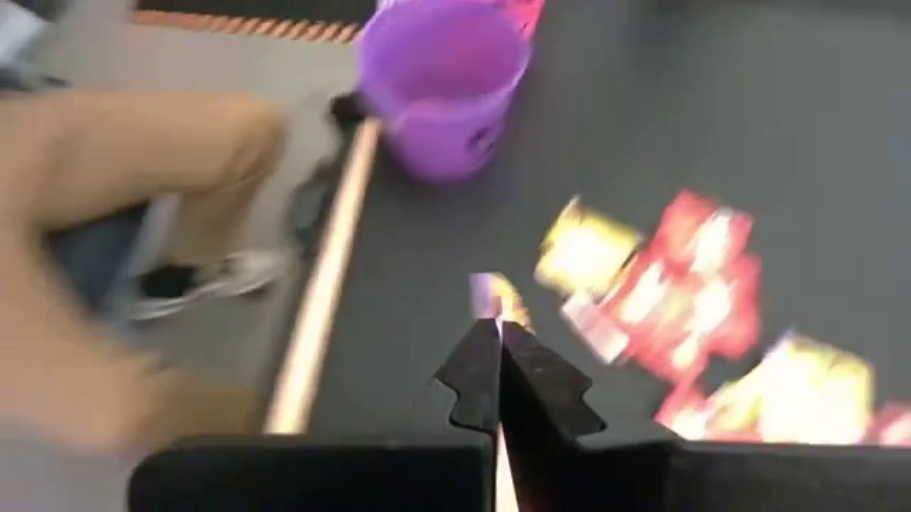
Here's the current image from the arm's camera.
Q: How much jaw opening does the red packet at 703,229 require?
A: 7.5 cm
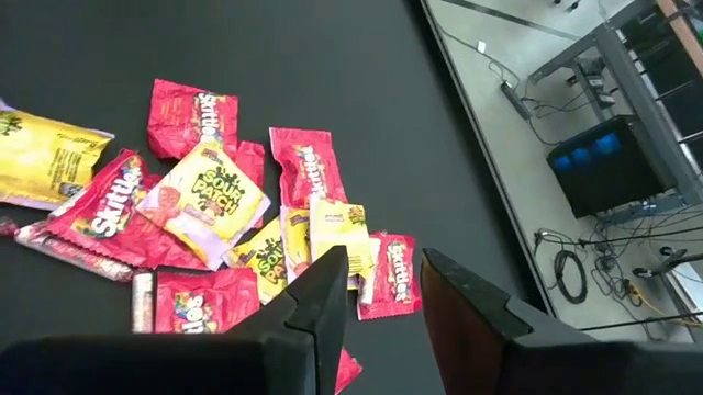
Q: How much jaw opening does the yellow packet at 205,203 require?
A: 7.3 cm
